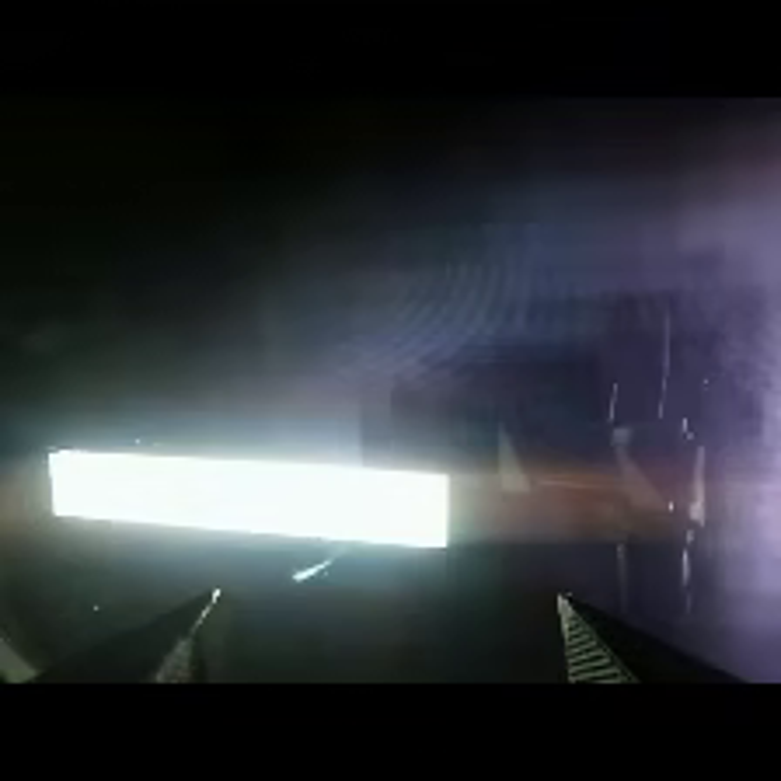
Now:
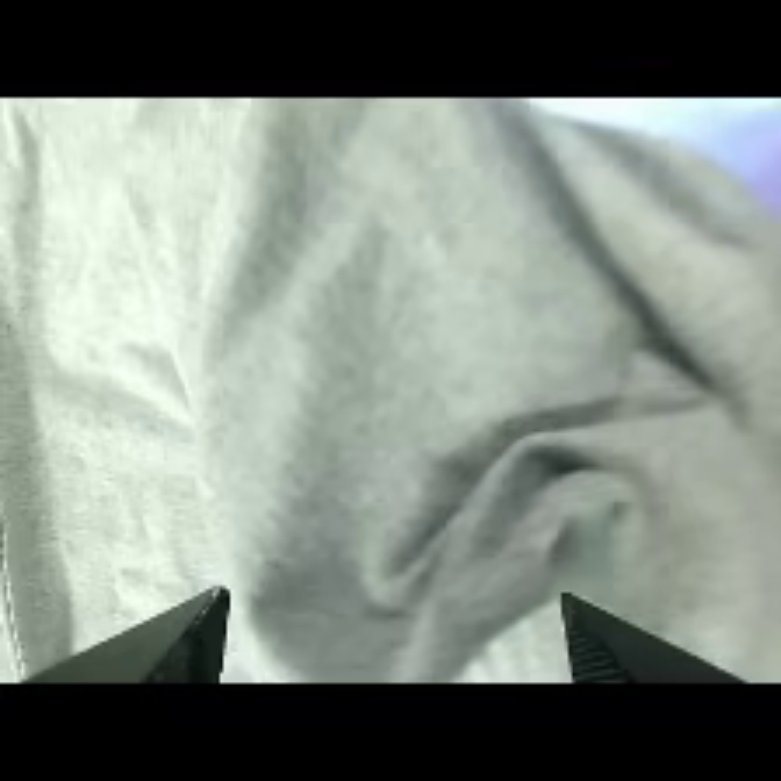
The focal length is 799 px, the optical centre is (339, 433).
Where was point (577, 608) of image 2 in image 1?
on the gripper
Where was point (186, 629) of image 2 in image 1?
on the gripper
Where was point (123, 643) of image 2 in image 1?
on the gripper
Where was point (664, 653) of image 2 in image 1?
on the gripper
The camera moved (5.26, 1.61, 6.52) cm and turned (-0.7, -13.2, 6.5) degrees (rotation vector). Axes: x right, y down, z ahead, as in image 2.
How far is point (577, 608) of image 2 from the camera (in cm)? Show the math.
In image 1: it moves with the camera, so can't triangulate
Depth ~ 18.1 cm
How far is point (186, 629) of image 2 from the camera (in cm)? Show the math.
In image 1: it moves with the camera, so can't triangulate
Depth ~ 16.6 cm
